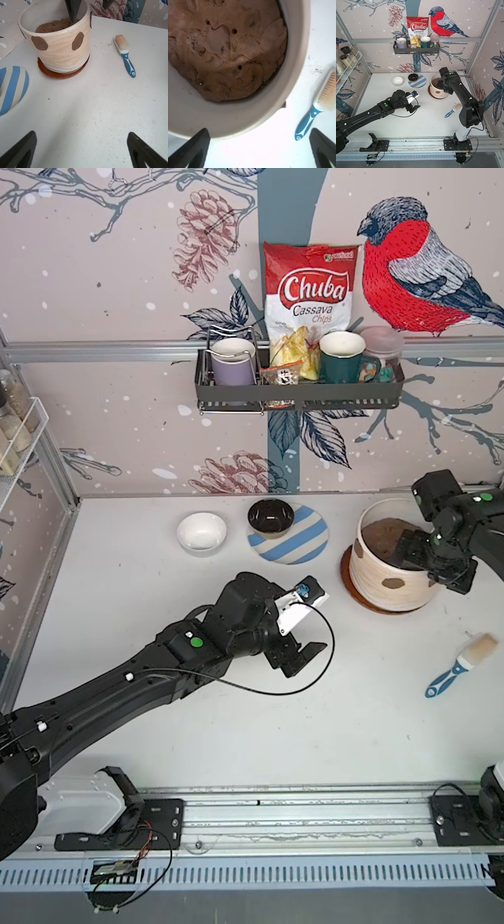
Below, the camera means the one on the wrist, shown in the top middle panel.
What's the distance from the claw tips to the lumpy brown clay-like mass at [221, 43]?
11.9 cm
